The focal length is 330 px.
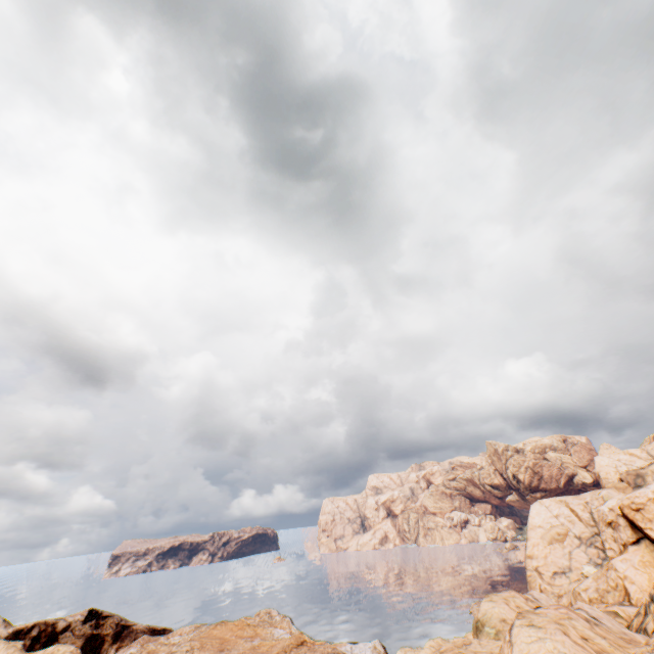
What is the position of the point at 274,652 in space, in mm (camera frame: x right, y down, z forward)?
(-5386, 33312, 33469)

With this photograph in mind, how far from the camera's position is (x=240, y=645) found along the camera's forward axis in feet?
115

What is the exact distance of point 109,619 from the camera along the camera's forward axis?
6694cm

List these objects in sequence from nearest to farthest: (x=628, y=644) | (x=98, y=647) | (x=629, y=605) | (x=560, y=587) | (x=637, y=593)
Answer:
1. (x=628, y=644)
2. (x=629, y=605)
3. (x=637, y=593)
4. (x=98, y=647)
5. (x=560, y=587)

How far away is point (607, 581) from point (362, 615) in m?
50.4

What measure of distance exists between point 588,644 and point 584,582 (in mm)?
53625

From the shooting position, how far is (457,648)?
36.8 m

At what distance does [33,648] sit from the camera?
184ft

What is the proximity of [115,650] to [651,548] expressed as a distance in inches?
4040

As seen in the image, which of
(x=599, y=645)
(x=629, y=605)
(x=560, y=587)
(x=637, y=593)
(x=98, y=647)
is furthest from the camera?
(x=560, y=587)

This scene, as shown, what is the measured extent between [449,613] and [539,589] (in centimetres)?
2008

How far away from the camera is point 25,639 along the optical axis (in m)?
55.9

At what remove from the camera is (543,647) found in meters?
24.4

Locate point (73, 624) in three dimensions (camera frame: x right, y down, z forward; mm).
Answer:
(-48074, 56393, 61906)

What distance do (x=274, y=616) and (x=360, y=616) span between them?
100ft

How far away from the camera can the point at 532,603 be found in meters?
46.8

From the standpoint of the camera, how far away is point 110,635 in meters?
64.9

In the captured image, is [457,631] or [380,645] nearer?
[380,645]

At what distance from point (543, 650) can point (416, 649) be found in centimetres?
3411

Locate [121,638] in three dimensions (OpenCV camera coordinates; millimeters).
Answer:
(-41481, 62684, 65875)

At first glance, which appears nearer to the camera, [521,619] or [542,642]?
[542,642]

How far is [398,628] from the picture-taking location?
218 feet

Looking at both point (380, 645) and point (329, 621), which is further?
point (329, 621)
